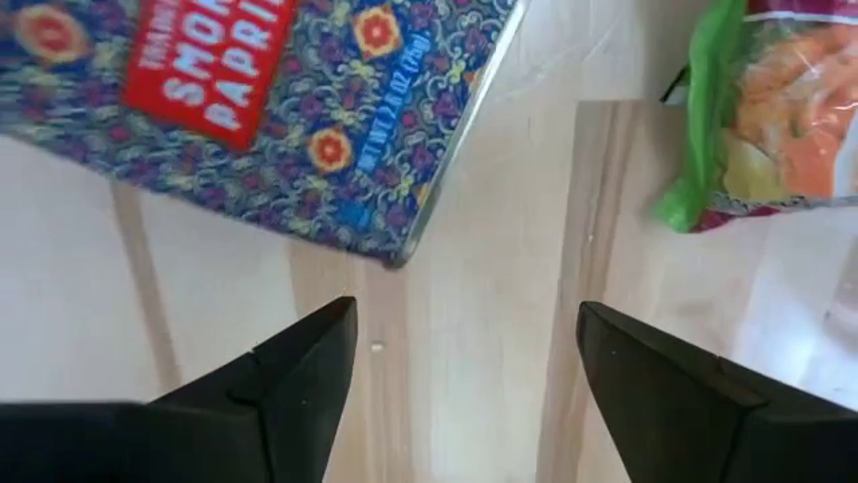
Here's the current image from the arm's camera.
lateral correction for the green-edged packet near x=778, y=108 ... right
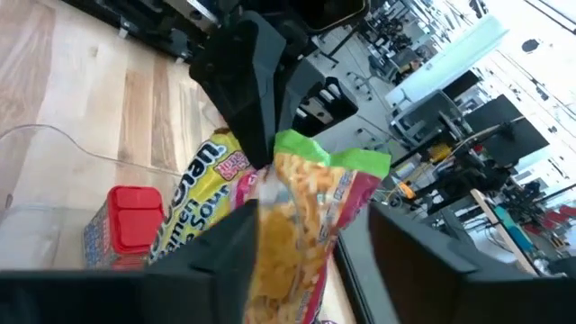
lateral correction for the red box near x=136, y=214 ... left
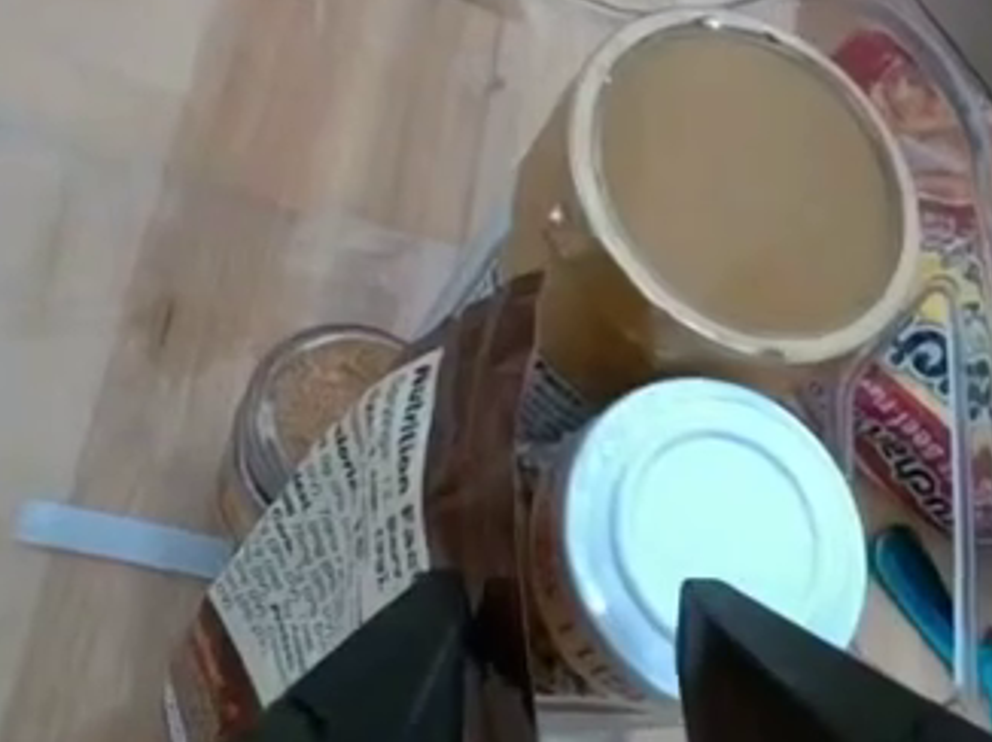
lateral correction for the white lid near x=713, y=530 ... right
